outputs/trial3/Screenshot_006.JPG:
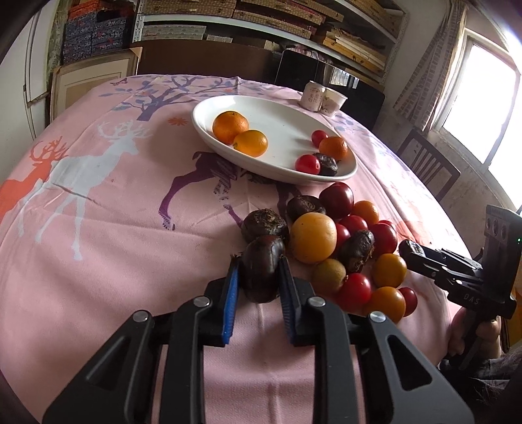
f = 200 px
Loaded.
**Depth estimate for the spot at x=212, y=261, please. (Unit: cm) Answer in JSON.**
{"answer_cm": 14.6}

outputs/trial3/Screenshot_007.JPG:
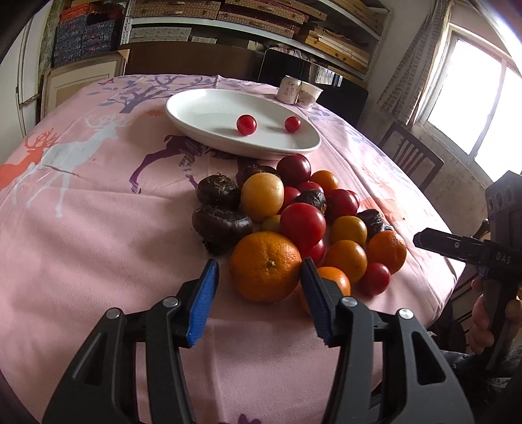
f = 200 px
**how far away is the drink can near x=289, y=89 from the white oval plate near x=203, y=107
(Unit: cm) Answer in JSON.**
{"answer_cm": 34.5}

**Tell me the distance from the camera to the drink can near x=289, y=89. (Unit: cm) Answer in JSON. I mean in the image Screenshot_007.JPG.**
{"answer_cm": 53.0}

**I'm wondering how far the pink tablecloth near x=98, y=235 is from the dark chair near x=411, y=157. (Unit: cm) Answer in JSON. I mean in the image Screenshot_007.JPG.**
{"answer_cm": 114.9}

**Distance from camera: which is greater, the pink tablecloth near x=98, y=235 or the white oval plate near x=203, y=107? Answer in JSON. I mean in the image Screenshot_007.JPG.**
{"answer": "white oval plate"}

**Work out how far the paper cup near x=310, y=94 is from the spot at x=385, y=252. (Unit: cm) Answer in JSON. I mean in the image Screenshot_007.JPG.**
{"answer_cm": 56.8}

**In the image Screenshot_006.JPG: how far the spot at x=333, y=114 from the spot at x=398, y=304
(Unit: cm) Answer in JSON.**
{"answer_cm": 59.0}

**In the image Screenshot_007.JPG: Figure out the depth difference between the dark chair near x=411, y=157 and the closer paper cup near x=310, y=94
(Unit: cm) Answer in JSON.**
{"answer_cm": 22.8}

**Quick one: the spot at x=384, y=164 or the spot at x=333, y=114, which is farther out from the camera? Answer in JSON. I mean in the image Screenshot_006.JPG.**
{"answer": "spot at x=333, y=114"}

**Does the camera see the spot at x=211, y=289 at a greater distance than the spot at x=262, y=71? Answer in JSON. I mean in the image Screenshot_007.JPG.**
{"answer": false}

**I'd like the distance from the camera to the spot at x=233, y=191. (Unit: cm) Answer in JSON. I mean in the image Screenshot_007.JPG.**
{"answer_cm": 17.1}

